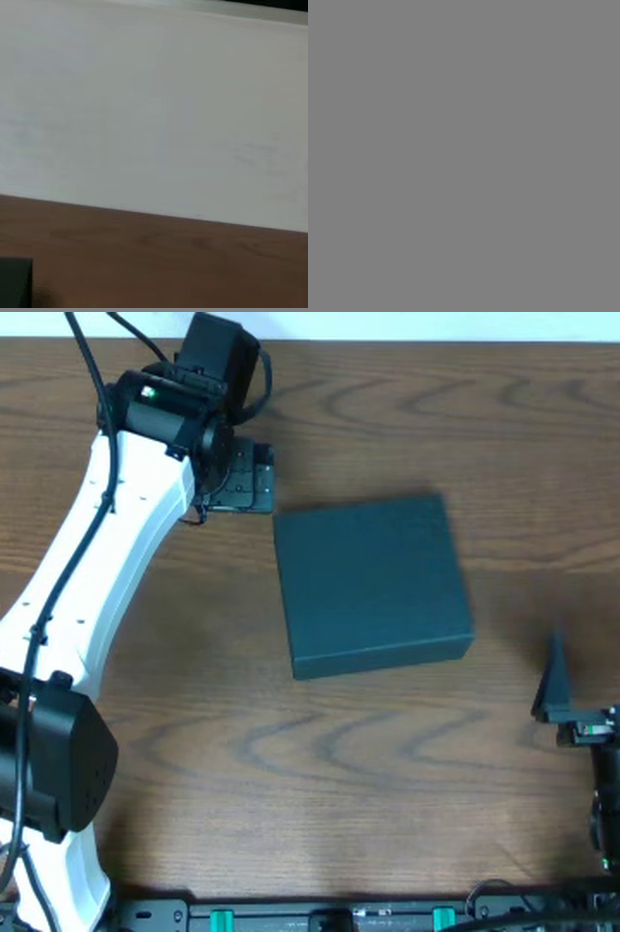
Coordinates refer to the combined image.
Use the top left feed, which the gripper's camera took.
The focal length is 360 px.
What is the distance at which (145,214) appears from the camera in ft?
2.156

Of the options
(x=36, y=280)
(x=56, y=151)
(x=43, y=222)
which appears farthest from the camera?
(x=56, y=151)

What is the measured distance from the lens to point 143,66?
0.579m

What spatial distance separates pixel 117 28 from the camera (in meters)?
0.562

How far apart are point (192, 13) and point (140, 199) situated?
32.5cm

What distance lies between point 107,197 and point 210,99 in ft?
0.823

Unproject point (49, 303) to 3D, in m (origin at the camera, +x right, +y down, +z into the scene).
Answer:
(-0.124, 0.175, 0.420)

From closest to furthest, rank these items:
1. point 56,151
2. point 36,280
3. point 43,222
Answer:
point 36,280
point 43,222
point 56,151

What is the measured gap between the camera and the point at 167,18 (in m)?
0.557

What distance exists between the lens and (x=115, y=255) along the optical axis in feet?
1.728

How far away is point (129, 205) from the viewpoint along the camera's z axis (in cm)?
65.3

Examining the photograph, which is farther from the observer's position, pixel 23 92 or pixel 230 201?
pixel 230 201

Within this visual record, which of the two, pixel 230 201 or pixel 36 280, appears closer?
pixel 36 280

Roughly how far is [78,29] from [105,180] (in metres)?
0.257

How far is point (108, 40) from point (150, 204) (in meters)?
0.293

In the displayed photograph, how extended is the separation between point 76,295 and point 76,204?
0.235m

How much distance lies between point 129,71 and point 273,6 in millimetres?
281

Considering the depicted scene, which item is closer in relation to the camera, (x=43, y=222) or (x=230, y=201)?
(x=43, y=222)

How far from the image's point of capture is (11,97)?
0.595 m

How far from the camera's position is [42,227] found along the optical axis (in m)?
0.567

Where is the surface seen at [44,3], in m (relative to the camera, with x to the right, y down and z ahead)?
(-0.170, -0.233, 0.553)

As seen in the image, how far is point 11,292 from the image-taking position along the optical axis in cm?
31.5

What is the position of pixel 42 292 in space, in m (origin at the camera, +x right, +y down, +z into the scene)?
(-0.136, 0.169, 0.434)
